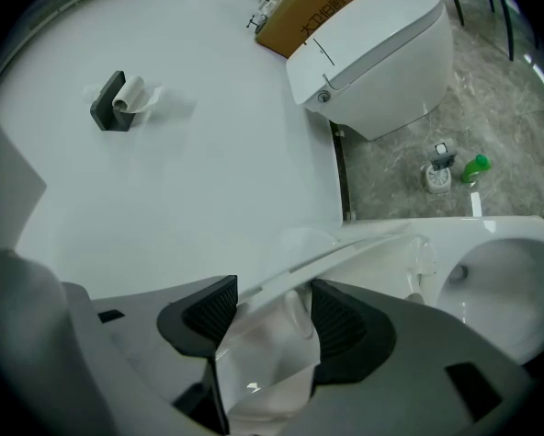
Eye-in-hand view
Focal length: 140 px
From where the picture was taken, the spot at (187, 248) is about 0.328m away.
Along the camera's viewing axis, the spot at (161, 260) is 0.292m out.
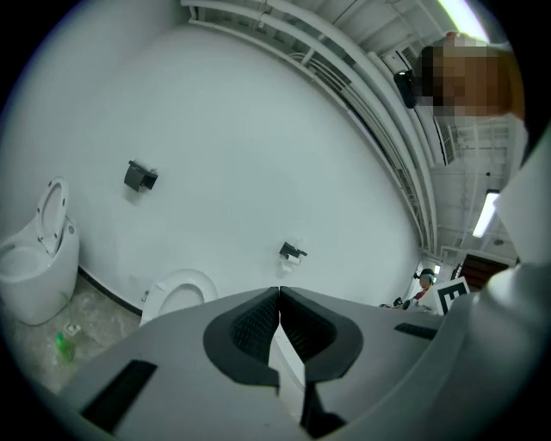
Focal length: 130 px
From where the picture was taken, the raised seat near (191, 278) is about 0.492m away.
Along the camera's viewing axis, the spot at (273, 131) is 0.793m out.
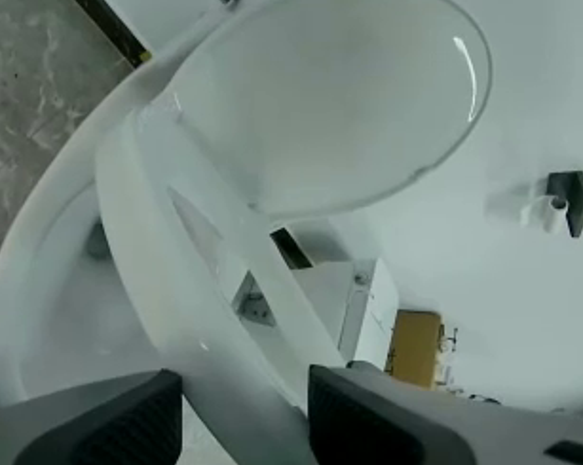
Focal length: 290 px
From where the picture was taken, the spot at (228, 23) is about 0.278m away.
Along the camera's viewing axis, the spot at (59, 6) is 0.502m out.
